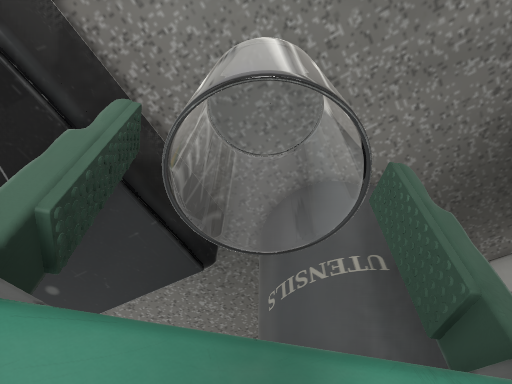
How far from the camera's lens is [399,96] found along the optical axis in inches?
8.02

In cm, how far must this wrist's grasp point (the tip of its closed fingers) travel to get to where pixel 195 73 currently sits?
8.5

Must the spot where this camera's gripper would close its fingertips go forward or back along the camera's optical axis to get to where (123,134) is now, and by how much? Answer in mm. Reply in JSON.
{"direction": "back", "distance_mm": 28}

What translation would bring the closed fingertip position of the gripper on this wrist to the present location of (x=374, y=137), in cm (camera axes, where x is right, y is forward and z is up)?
(7.3, 7.3, 2.0)

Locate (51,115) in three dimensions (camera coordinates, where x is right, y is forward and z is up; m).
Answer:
(-0.087, 0.145, 0.033)

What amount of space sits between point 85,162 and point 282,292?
0.125 metres

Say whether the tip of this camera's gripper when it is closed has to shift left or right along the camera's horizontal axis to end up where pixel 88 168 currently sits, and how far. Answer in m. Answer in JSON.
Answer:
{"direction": "left", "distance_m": 0.050}

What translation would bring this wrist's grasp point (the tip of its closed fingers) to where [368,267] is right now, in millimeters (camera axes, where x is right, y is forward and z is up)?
(52, 23, -53)

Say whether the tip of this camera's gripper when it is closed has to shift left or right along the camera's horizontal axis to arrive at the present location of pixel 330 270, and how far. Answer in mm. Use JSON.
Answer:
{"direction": "right", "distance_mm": 34}

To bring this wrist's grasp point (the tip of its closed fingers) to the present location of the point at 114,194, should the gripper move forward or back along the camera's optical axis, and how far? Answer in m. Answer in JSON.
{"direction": "forward", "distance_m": 0.022}

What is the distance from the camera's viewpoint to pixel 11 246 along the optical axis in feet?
0.228

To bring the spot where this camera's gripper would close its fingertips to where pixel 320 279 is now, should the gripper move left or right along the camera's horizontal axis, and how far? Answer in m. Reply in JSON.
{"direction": "right", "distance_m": 0.029}

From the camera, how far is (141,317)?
12.96 inches

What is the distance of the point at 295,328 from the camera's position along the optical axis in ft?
0.522

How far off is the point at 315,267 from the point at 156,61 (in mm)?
145

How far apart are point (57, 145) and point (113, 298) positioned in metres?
0.145

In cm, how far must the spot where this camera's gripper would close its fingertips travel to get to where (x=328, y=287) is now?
7.2

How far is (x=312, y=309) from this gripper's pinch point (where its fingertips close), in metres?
0.076

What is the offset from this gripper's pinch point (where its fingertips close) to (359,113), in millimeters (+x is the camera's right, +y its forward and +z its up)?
(60, 65, 33)

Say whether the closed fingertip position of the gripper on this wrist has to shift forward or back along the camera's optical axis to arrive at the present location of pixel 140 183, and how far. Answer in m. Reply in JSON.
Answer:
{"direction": "forward", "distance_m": 0.025}
